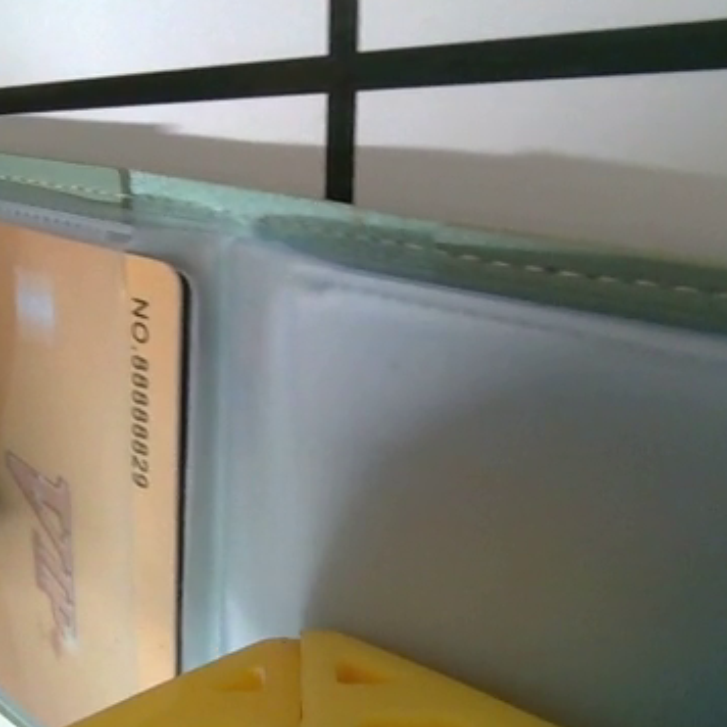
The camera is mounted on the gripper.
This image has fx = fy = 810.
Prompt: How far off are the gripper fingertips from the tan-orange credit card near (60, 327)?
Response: About 0.056 meters.

